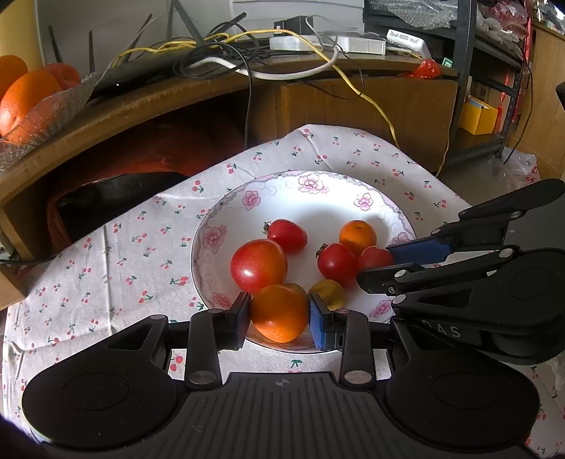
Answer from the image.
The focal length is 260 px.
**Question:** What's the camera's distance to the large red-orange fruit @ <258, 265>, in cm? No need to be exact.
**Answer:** 18

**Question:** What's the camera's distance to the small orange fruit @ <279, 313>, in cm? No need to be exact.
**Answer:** 14

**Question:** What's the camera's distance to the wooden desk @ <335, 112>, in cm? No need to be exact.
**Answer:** 35

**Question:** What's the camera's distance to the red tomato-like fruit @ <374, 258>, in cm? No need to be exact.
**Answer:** 18

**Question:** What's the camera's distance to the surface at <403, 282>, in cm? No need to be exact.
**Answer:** 12

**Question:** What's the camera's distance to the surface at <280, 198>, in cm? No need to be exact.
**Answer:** 26

